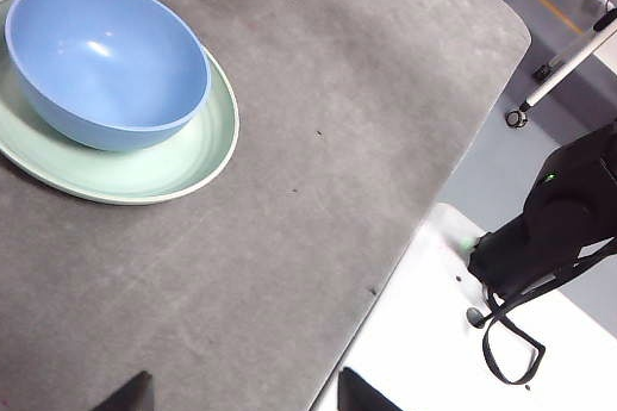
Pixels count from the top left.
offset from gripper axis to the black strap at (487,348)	right by 200 mm, down by 160 mm
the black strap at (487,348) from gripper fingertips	389 mm
